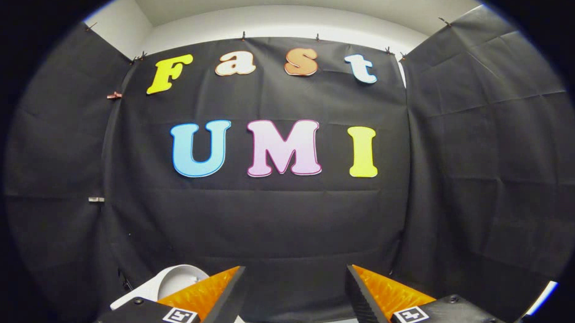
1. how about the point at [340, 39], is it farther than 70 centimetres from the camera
Yes.
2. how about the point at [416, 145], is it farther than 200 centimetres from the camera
No.
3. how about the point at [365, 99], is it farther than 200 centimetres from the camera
No.
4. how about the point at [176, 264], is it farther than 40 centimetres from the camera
Yes.
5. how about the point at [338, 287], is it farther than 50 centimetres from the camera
Yes.
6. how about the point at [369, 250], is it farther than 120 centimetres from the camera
No.
